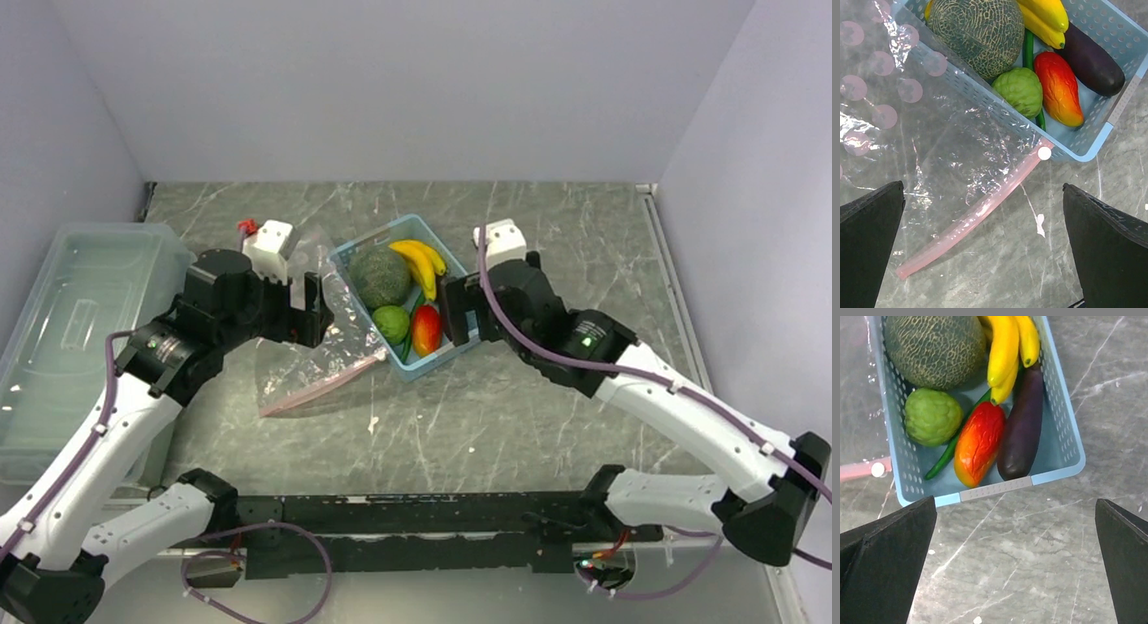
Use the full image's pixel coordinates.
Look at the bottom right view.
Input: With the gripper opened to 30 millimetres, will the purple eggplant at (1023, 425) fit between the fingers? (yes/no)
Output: No.
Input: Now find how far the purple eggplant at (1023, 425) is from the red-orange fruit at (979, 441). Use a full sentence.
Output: The real-world distance between the red-orange fruit at (979, 441) and the purple eggplant at (1023, 425) is approximately 59 millimetres.
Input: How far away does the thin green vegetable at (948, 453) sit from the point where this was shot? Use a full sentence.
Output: The distance from the camera to the thin green vegetable at (948, 453) is 373 millimetres.
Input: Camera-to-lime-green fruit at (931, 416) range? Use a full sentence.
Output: The z-distance from the camera to the lime-green fruit at (931, 416) is 326 millimetres.
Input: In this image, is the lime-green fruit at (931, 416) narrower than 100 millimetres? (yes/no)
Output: Yes.
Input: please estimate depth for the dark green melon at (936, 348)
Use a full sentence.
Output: The dark green melon at (936, 348) is at a depth of 305 millimetres.
